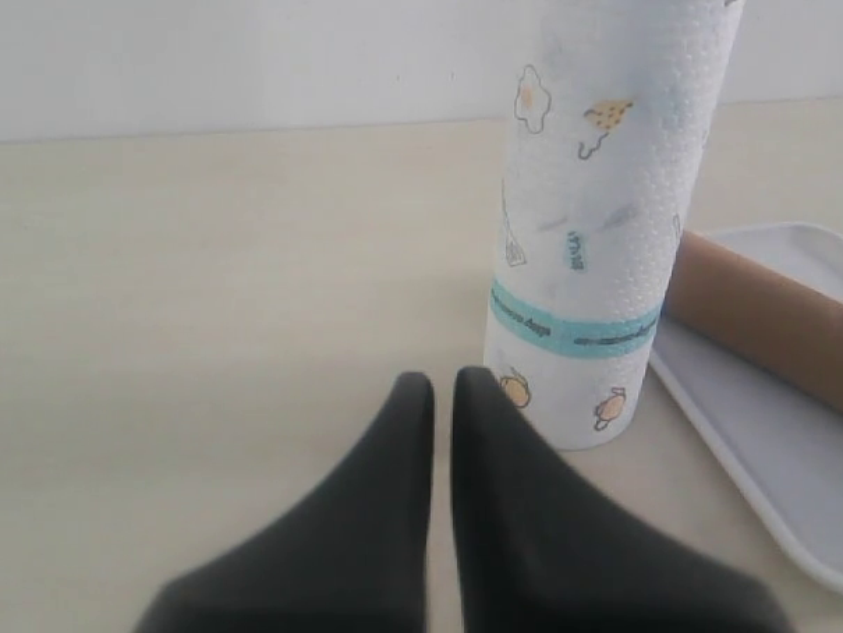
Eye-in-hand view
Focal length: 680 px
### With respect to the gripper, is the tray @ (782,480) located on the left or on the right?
right

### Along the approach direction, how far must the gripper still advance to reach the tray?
16.8cm

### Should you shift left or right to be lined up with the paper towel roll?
right

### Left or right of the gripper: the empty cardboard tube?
right

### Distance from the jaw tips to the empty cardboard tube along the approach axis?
22.5cm

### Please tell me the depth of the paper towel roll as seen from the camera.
26.8cm

